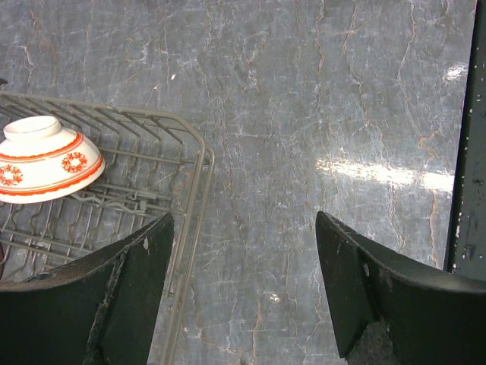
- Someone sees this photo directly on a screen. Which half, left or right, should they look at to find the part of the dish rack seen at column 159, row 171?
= left
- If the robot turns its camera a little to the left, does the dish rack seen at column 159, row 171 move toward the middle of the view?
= yes
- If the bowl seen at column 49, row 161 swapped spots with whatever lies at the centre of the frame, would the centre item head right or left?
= left
